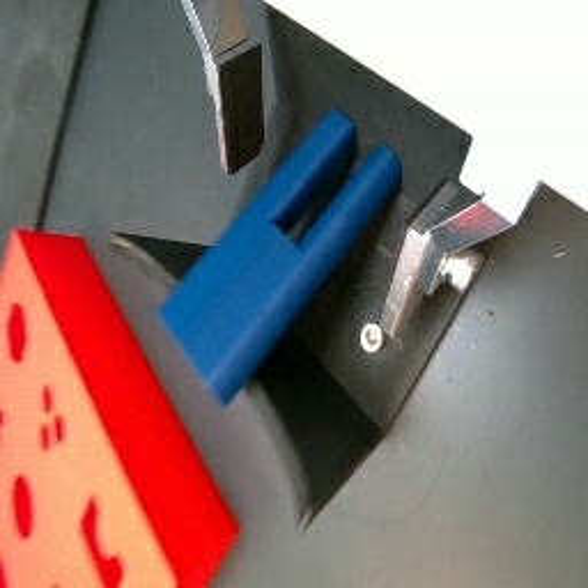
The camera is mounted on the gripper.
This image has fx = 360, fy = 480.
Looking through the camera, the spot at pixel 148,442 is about 21.7cm away.
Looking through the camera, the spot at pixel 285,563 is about 19.8cm away.
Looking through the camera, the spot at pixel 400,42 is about 7.6cm away.
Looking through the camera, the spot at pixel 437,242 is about 10.0cm away.
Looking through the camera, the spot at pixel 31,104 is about 30.4cm away.
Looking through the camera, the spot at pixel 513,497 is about 14.1cm away.
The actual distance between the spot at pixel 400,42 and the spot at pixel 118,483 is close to 20.6cm.
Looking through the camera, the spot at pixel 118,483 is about 19.8cm away.
